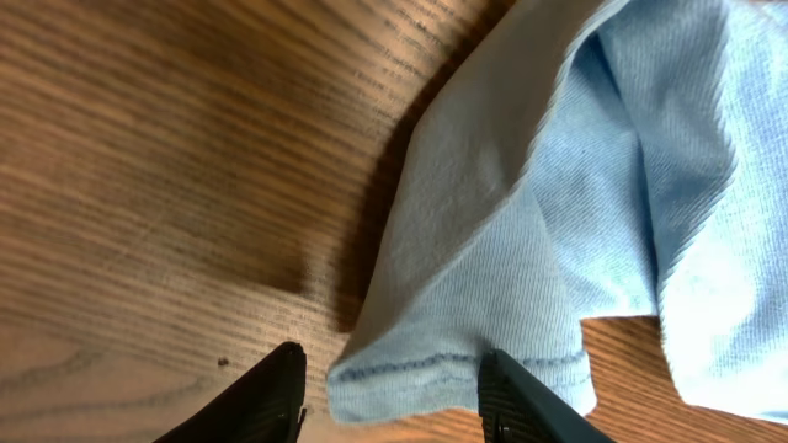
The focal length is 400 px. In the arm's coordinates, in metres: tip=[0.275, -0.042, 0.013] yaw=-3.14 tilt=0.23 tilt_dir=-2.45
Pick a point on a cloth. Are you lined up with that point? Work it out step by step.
Cloth: pixel (592, 203)
Going straight down, the gripper lands at: (391, 363)
Offset right in the image ≈ 0.052 m
Offset up in the image ≈ 0.036 m
Image right, in the arm's axes = (cos(yaw), sin(yaw)) = (cos(-3.14), sin(-3.14)) = (-1.000, -0.002)
Image up, in the arm's axes = (-sin(yaw), cos(yaw)) = (0.002, -1.000)
Move = offset right * image right + offset up * image up = 0.052 * (-1.000, -0.002) + 0.036 * (0.002, -1.000) = (-0.052, -0.036) m
Target = tip + move = (0.275, -0.042) + (-0.052, -0.036) = (0.223, -0.078) m
Length of the move = sqrt((-0.052)^2 + (-0.036)^2) = 0.063 m
Lined up (within 0.02 m)? 0.063 >= 0.02, so no
